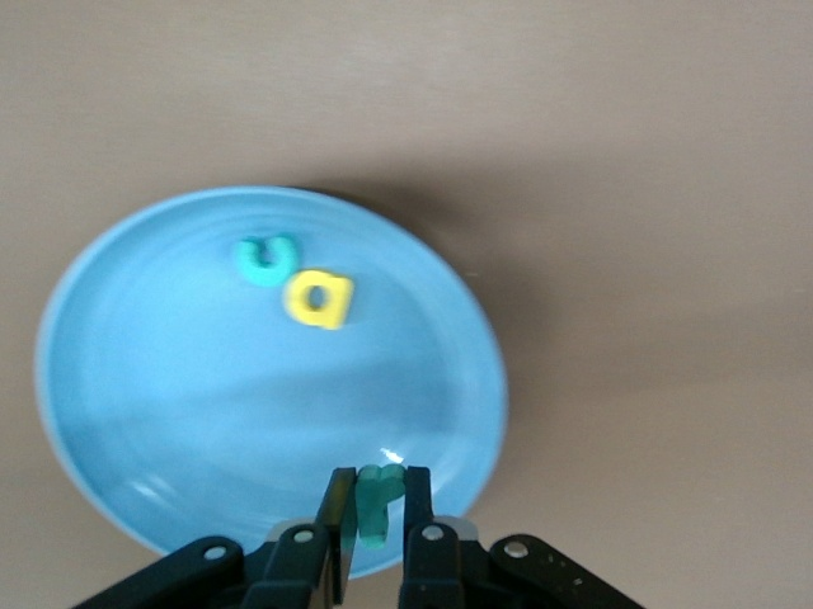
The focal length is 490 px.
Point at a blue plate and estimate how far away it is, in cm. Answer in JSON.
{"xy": [207, 396], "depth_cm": 23.2}
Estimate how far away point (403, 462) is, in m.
0.244
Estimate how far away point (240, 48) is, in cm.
18.7
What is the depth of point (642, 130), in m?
0.202
